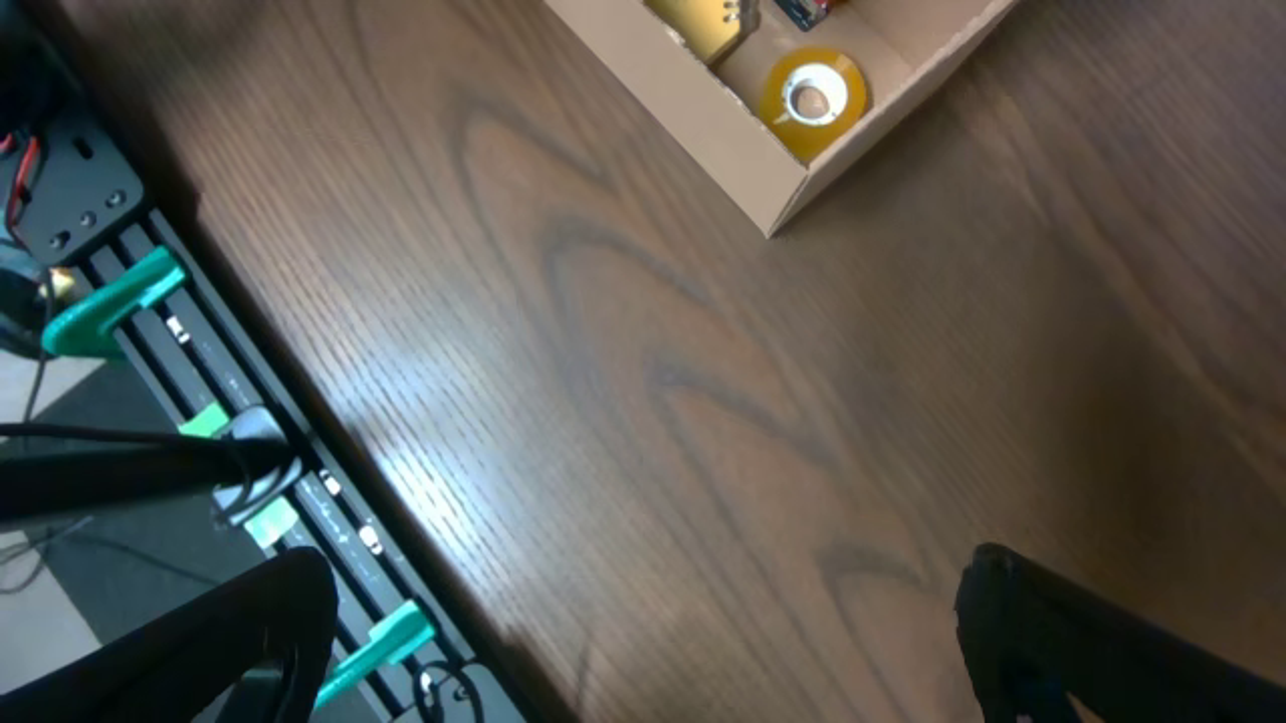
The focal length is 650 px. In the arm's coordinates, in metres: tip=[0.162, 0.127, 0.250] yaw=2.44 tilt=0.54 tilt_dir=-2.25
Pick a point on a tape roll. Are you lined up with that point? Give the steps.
Tape roll: at (814, 99)
Where the gripper would land: (644, 475)
Error right in the image ≈ 0.094 m
Error up in the image ≈ 0.209 m
Image right, in the arm's axes = (cos(yaw), sin(yaw)) = (cos(2.44), sin(2.44)) = (-0.764, 0.645)
Image up, in the arm's axes = (-sin(yaw), cos(yaw)) = (-0.645, -0.764)
Move = error right × image right + error up × image up = 0.094 × (-0.764, 0.645) + 0.209 × (-0.645, -0.764) = (-0.207, -0.099) m
New position = tip + move = (0.162, 0.127) + (-0.207, -0.099) = (-0.045, 0.028) m
Length of the move = √((-0.207)² + (-0.099)²) = 0.229 m
Lined up (within 0.02 m)? 0.229 ≥ 0.02, so no
